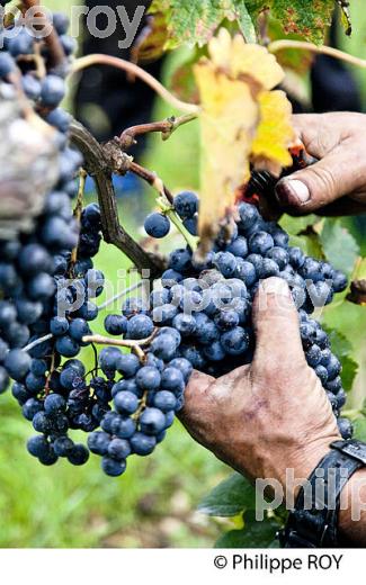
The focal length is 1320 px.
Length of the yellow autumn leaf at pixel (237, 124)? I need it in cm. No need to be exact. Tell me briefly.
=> 12 centimetres.
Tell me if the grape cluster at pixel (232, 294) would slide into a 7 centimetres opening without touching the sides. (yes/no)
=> No
